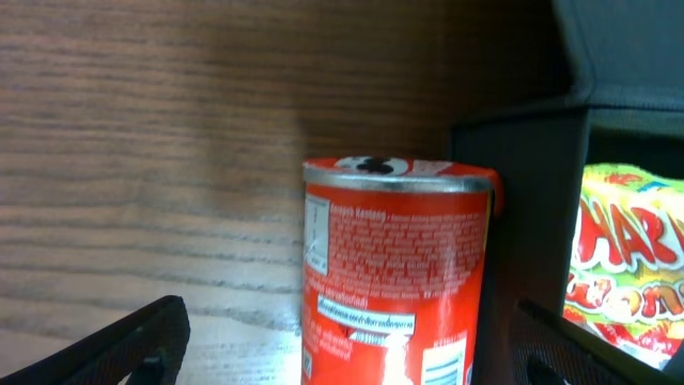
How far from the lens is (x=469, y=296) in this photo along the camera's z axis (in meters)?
0.111

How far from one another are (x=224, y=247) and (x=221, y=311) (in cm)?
3.2

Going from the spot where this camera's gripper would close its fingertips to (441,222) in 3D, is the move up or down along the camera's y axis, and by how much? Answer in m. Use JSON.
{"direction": "up", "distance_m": 0.025}

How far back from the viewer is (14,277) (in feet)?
0.500

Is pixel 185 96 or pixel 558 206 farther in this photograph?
pixel 185 96

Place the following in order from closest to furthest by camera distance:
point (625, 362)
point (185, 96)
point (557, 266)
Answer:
point (625, 362) → point (557, 266) → point (185, 96)

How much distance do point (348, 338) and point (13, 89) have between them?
0.169m

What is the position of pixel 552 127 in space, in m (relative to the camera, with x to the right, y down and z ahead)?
(0.061, -0.019, 0.102)

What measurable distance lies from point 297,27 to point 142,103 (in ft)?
0.246

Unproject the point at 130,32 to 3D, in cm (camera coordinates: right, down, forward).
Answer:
(-9.0, -6.8, 14.5)

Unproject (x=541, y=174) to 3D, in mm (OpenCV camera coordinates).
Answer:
(60, -6, 105)

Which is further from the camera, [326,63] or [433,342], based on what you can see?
[326,63]

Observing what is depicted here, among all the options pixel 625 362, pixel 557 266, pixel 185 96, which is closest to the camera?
pixel 625 362

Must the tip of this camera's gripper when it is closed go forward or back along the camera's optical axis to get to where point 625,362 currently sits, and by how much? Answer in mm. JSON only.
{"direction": "back", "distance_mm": 34}

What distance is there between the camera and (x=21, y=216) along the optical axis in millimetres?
150

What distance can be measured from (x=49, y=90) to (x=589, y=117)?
19.8 cm

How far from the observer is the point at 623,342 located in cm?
13.1

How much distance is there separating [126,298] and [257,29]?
136 mm

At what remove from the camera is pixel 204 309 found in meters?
0.164

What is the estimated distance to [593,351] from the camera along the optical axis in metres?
0.064

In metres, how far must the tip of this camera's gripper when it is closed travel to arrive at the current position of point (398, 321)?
0.019

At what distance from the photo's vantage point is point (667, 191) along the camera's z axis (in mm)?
119

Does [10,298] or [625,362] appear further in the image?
[10,298]

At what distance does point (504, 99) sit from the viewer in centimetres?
16.7

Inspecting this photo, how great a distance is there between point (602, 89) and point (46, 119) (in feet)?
0.660

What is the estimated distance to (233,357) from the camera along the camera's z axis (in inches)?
6.64

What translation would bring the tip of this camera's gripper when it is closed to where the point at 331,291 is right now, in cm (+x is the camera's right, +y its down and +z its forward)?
(-0.3, -0.3, 1.4)
